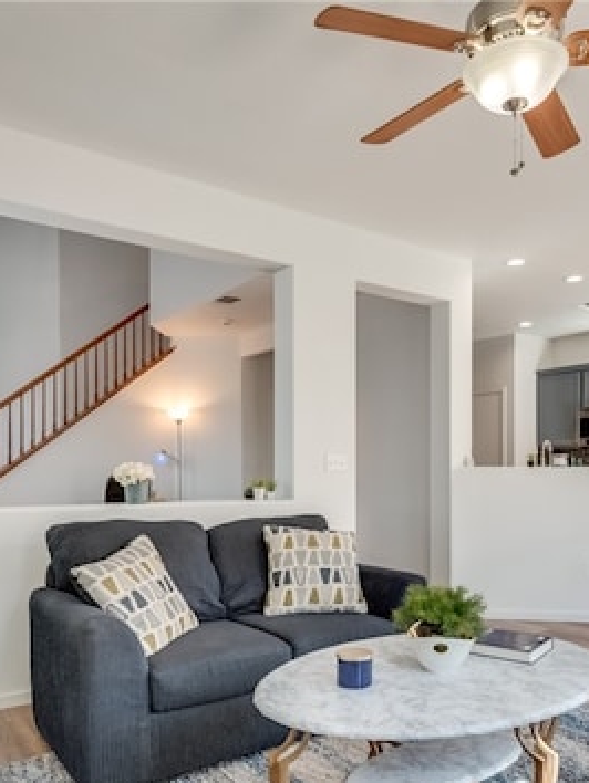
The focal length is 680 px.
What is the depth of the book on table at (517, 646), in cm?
221.7
